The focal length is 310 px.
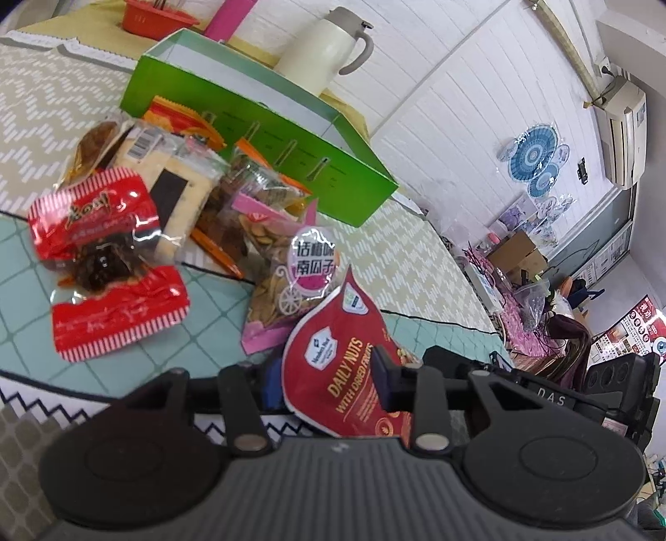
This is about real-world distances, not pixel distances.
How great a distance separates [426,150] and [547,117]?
0.629m

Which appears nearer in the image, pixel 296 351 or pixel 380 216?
pixel 296 351

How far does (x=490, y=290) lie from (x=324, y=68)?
0.802 m

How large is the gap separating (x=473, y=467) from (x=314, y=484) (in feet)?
0.101

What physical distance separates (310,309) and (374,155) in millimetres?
257

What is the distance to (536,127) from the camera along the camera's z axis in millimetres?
1007

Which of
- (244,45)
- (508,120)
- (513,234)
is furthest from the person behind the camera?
(513,234)

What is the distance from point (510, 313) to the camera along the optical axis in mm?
1091

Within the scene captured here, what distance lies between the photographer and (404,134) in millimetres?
909

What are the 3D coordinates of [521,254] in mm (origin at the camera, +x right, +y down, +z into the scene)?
(927, -113, 1425)

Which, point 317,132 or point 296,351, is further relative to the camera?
point 317,132

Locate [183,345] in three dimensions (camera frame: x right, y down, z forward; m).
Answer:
(-0.075, 0.033, 0.131)

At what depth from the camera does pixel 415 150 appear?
3.180 feet

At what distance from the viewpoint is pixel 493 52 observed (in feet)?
2.353

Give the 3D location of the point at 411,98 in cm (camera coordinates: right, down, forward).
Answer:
(20.6, -53.4, 80.8)

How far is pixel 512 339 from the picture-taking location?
0.880 m

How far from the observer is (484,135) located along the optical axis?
987 millimetres

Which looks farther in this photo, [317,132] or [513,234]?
[513,234]

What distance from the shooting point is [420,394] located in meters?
0.081

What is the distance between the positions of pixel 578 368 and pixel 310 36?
182.5 cm

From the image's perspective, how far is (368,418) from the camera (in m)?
0.162

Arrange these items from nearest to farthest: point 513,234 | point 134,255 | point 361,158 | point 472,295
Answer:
point 134,255 → point 361,158 → point 472,295 → point 513,234

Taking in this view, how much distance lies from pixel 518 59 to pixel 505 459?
1196 millimetres
